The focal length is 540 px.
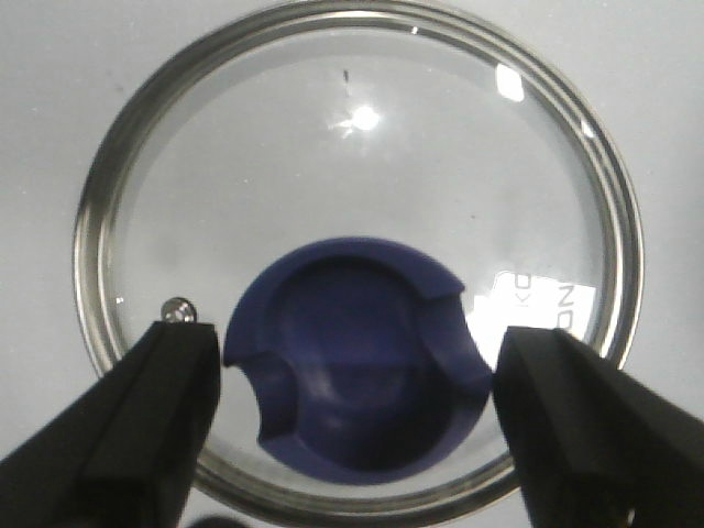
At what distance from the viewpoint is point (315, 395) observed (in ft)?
0.421

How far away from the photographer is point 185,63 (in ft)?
0.533

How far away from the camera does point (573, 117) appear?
0.166 meters

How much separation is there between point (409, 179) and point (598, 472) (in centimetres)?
11.2

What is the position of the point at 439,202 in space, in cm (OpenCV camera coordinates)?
(2.8, -1.2, 17.3)

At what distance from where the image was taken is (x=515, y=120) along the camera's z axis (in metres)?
0.168

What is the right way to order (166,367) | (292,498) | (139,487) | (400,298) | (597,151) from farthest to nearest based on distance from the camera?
(292,498) → (597,151) → (400,298) → (166,367) → (139,487)

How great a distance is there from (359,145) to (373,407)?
80mm

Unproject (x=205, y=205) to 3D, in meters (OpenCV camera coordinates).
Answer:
(-0.047, -0.011, 0.173)

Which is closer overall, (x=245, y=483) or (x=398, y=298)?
(x=398, y=298)

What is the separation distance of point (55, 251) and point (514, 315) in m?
0.152

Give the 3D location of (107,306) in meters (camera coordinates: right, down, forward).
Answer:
(-0.081, 0.022, 0.179)

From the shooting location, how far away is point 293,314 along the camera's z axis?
0.125 meters

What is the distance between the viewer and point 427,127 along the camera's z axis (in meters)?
0.168

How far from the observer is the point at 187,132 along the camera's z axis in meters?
0.168

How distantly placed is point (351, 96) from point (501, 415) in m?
0.103

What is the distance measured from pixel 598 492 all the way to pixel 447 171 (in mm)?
114

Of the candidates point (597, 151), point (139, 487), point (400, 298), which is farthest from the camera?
point (597, 151)

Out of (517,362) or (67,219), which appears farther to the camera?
(67,219)

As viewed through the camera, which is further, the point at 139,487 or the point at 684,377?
the point at 684,377

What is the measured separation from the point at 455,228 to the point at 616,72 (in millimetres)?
67

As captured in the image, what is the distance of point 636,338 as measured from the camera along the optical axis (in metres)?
0.184

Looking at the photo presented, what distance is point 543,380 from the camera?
0.091 m
